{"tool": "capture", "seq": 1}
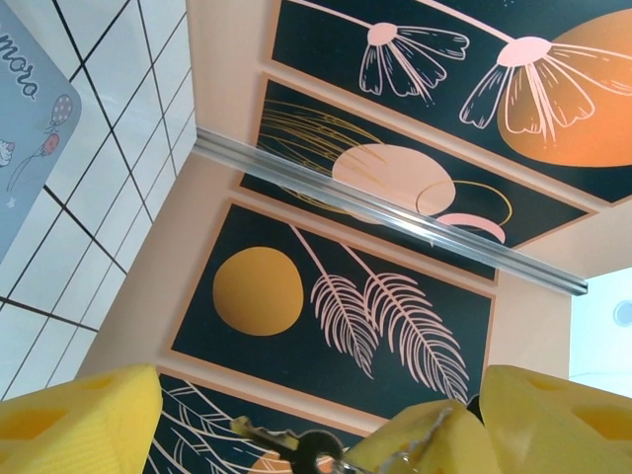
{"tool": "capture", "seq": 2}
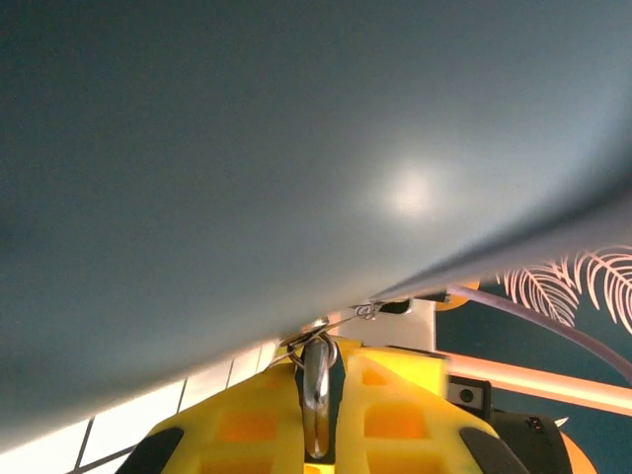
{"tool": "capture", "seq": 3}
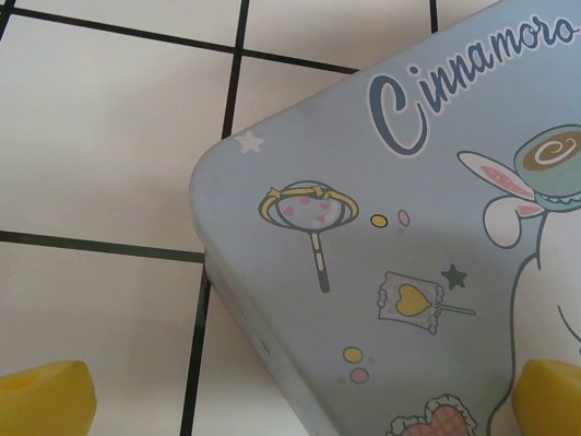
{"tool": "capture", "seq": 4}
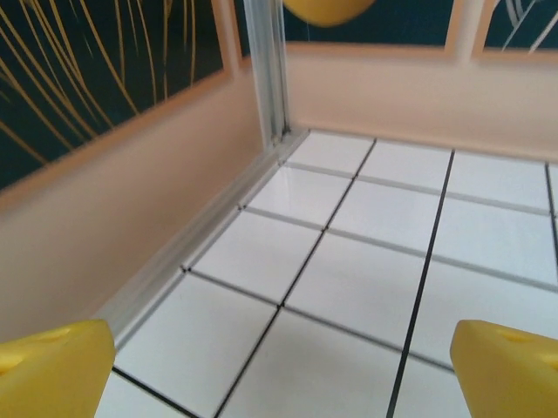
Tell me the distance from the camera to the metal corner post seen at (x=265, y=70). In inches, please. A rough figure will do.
20
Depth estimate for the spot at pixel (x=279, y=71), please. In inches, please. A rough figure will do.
20
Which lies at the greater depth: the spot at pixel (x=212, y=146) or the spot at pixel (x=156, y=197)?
spot at pixel (x=212, y=146)
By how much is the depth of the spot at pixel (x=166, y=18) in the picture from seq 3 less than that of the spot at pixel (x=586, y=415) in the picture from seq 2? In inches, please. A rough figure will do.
17
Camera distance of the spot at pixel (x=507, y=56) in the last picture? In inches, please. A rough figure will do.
15
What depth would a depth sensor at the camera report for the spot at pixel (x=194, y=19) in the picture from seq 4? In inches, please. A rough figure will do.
15
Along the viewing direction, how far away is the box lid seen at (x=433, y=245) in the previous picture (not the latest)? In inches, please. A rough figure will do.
4
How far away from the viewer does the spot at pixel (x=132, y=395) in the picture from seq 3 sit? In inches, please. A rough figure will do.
6
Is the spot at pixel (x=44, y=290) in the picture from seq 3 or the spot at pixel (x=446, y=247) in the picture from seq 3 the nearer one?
spot at pixel (x=446, y=247) in the picture from seq 3
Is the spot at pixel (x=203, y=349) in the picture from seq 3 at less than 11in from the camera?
yes
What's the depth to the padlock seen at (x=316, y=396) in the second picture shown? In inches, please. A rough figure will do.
3
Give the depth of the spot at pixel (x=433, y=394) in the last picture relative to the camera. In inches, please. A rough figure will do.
9
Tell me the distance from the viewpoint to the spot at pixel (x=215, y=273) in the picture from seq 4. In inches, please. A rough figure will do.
13
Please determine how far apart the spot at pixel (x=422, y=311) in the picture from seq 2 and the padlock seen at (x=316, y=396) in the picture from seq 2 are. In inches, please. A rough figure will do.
5
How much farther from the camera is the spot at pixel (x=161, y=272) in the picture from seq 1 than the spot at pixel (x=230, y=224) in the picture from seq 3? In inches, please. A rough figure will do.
25
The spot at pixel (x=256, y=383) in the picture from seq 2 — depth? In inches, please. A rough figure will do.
3
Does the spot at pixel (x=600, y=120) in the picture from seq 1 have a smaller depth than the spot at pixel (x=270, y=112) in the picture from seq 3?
no
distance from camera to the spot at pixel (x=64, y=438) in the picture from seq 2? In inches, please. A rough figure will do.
7
